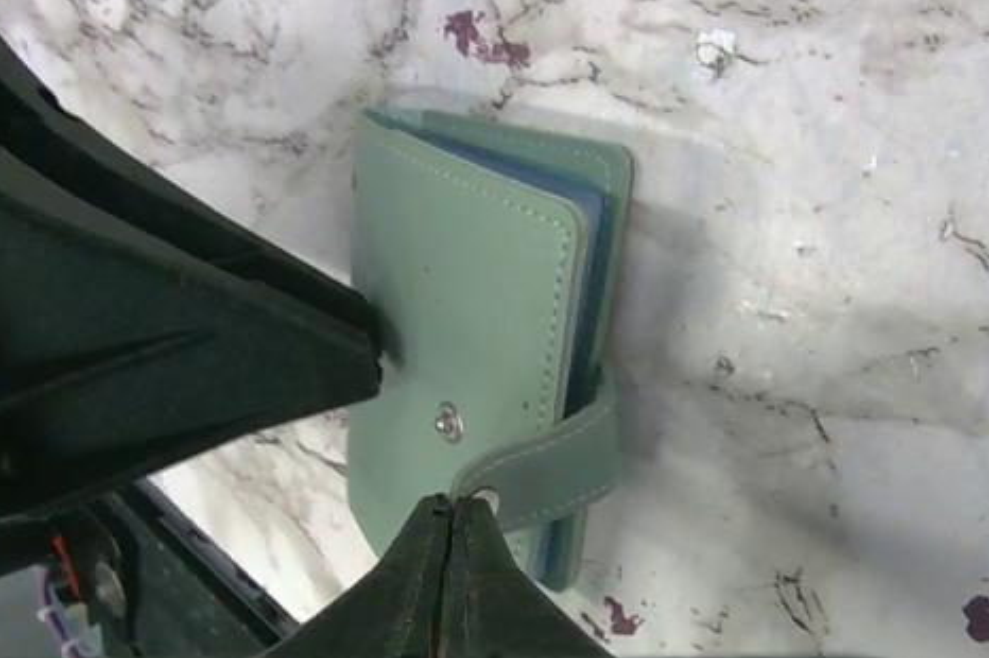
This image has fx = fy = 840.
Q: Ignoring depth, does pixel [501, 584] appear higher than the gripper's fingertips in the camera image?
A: No.
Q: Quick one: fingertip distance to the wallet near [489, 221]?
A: Distance is 2.1 inches.
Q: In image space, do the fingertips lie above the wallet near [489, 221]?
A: No.
